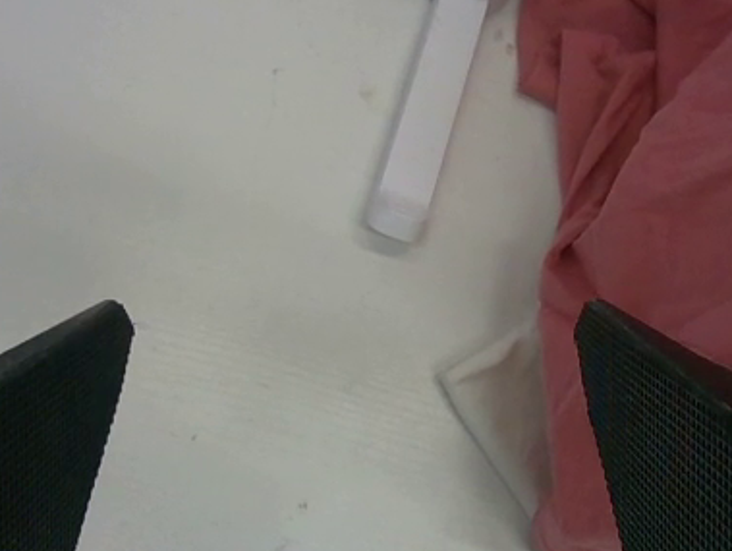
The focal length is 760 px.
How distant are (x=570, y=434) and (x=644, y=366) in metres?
0.210

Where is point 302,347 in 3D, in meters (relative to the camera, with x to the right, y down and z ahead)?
(-0.032, 0.036, 0.389)

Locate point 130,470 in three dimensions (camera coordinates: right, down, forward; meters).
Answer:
(-0.111, 0.092, 0.363)

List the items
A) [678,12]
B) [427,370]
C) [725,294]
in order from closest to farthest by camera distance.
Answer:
[725,294] < [427,370] < [678,12]

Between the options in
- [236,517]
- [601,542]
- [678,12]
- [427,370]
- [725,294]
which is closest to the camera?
[725,294]

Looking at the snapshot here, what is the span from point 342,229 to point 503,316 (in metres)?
0.098

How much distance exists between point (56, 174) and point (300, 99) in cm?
13.6

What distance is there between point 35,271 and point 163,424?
0.100m

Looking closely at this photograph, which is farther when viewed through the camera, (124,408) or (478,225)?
(478,225)

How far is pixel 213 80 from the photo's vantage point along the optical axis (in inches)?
16.48

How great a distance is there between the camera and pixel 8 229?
15.09 inches

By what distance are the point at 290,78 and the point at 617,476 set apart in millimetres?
341

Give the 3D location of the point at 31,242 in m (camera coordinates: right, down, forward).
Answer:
(-0.169, -0.017, 0.383)

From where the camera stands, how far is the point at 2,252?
0.380 m

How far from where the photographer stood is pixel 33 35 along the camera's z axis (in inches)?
16.17

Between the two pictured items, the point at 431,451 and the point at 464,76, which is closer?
the point at 431,451

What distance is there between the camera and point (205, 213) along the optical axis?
1.310 feet

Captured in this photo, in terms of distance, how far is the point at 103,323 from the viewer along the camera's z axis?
0.140 metres

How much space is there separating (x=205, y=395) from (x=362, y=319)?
0.285 feet

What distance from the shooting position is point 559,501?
32.7cm

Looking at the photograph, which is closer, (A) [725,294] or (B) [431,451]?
(A) [725,294]

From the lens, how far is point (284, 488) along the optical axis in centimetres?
37.1

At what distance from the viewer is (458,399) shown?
38.9cm
